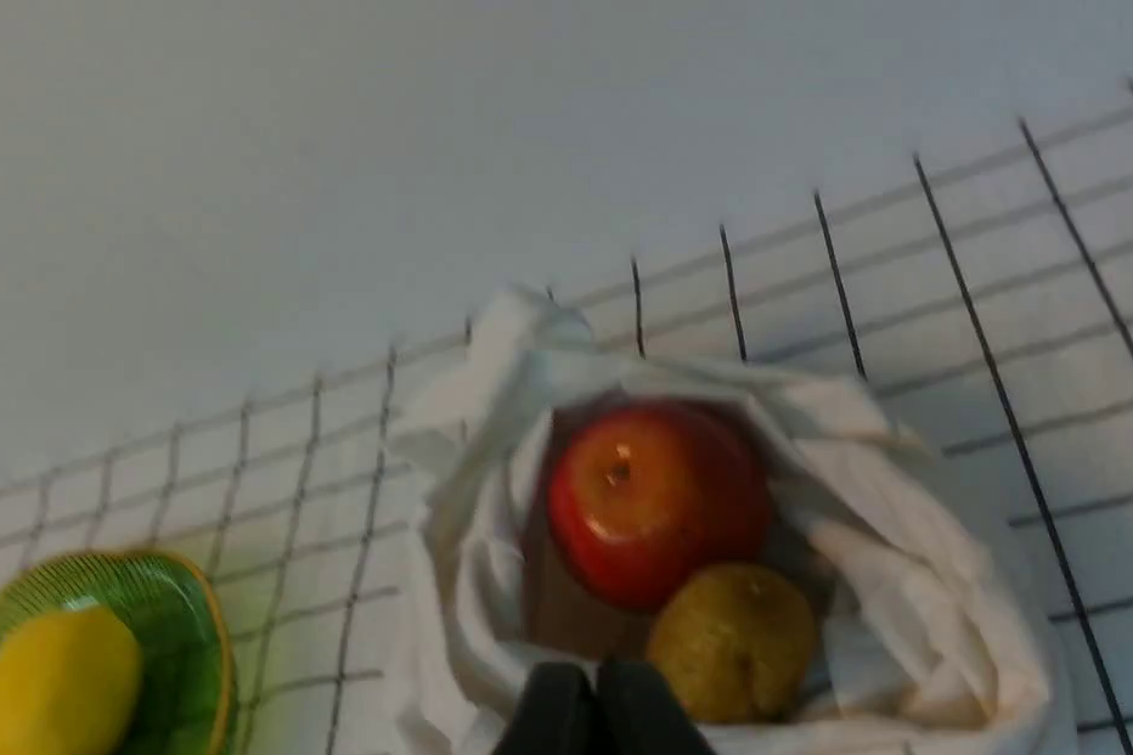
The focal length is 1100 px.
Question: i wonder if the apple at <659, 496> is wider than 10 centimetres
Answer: no

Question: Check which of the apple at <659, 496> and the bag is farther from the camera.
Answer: The more distant is the apple.

